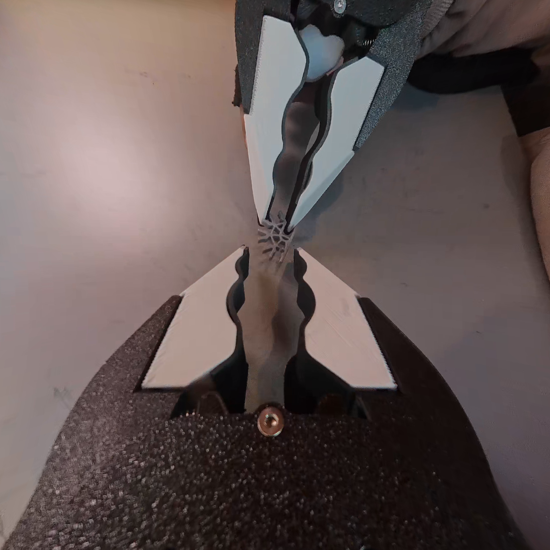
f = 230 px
Does pixel x=506, y=361 or pixel x=119, y=168 sit farther from the camera?
=> Pixel x=119, y=168.
Where along the depth axis is pixel x=17, y=218, counting from the camera? Round it.
=> 17 cm.
how far away is pixel x=38, y=423 from the camera in this shot
Round it.
=> 13 cm.
Depth reading at pixel x=199, y=156? Round it.
=> 19 cm.
